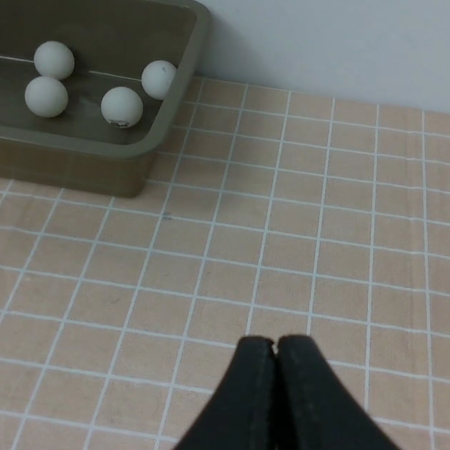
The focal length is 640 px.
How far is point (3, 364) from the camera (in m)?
0.481
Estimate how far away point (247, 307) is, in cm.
52.2
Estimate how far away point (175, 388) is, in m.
0.475
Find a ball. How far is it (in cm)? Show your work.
Pixel: (45, 92)
Opposite edges: (40, 116), (52, 78)
Apparent size = sqrt((52 - 40)**2 + (116 - 78)**2) = 40 px
Actual size ~ 3.9 cm
Distance = focal length * actual size / apparent size = 640 * 3.9 / 40 = 62.4 cm
